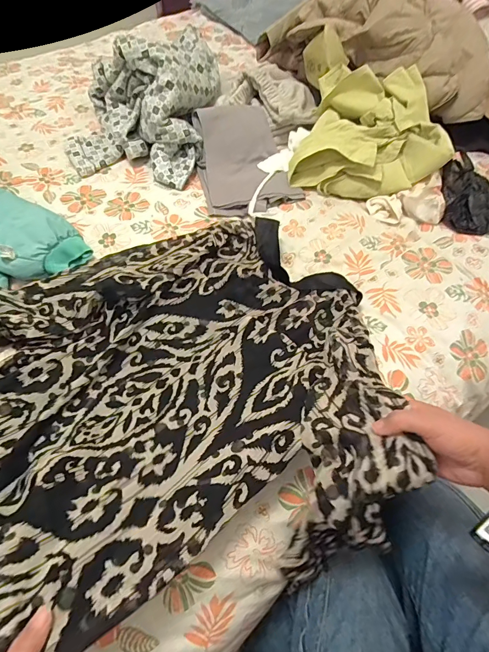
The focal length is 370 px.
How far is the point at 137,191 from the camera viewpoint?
778mm

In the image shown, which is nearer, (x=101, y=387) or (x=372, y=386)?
(x=372, y=386)

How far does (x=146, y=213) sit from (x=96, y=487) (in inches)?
20.36

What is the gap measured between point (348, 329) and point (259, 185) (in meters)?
0.38

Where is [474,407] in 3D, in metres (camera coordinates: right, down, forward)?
(0.417, 0.147, 0.669)

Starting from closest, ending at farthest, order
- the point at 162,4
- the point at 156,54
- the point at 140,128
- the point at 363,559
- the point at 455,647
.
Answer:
the point at 455,647 < the point at 363,559 < the point at 156,54 < the point at 140,128 < the point at 162,4

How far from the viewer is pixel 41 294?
59.6 centimetres

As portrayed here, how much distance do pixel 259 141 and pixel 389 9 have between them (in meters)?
0.37

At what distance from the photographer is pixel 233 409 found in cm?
48.9

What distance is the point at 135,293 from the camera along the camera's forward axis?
58.8 cm

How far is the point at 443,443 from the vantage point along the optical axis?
0.36 m

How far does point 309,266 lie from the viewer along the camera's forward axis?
0.70m

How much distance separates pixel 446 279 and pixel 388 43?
0.54 metres

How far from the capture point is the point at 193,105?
0.84 metres

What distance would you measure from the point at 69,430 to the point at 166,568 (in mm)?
209

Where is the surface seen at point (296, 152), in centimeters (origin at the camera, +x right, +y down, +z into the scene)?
(11.3, -37.4, 79.8)

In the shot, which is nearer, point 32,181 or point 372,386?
point 372,386

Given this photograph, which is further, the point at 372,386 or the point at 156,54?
the point at 156,54

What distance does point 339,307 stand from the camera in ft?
1.99

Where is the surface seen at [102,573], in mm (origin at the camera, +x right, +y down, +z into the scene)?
(-134, 234, 350)

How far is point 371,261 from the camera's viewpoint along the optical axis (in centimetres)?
70.5

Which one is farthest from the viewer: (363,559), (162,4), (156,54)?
(162,4)

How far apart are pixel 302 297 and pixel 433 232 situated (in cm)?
35.0
